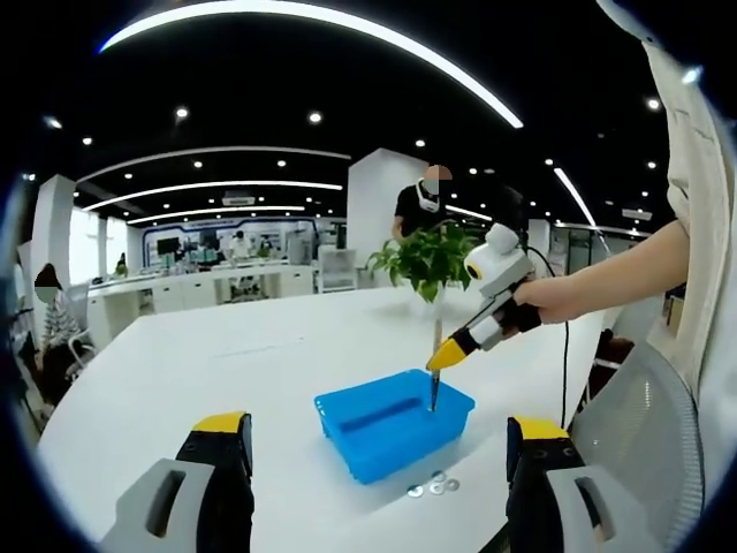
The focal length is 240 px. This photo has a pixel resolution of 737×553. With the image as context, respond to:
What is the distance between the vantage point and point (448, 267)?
755 mm

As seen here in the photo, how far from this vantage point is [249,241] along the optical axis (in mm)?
4649

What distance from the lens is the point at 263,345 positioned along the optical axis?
0.557 metres

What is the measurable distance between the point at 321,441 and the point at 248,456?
0.731ft

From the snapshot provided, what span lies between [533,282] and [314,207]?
18.025 feet

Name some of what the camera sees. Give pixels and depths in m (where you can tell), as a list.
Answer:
- blue container (392, 442)
- table (232, 358): 0.465 m

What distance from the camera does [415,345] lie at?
59.1 cm

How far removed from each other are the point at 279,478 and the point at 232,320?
2.275 ft

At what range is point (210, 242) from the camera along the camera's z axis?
425.5cm

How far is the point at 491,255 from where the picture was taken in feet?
0.894

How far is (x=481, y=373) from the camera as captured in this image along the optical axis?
439 mm

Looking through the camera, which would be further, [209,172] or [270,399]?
[209,172]

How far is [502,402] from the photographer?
1.111ft

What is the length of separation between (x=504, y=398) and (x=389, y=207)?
3.187 m

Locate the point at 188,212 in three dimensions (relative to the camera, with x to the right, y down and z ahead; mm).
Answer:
(-4388, -2011, 3930)

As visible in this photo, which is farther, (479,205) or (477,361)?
(479,205)

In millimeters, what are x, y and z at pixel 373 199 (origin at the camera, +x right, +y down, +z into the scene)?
(-116, -1435, 3235)

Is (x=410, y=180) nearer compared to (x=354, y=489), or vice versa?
(x=354, y=489)
